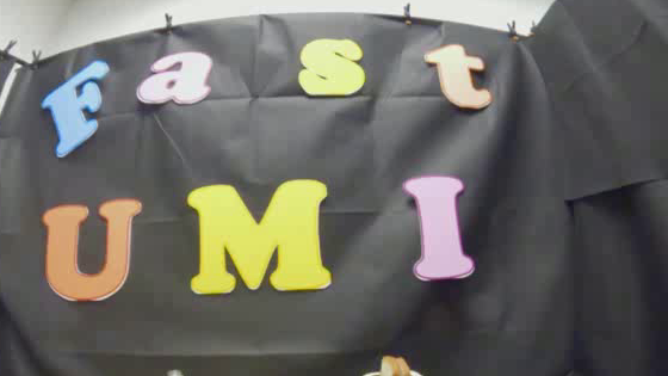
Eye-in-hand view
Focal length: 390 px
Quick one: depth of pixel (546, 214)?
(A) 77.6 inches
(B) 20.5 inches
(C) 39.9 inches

C

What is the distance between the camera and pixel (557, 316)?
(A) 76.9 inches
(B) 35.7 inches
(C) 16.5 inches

B

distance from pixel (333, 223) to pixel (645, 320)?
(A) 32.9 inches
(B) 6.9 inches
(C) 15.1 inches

A

